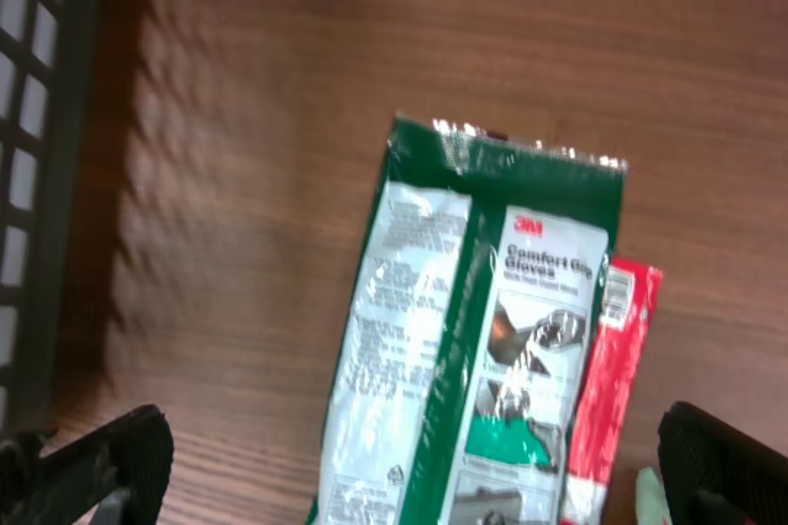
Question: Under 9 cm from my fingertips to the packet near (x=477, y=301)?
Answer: No

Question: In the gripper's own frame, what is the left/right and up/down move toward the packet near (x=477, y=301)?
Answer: 3.2 cm to the right; 5.8 cm down

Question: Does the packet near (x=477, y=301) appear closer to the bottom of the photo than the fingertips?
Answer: No

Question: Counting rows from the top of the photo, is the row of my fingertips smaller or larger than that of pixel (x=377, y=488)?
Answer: Smaller

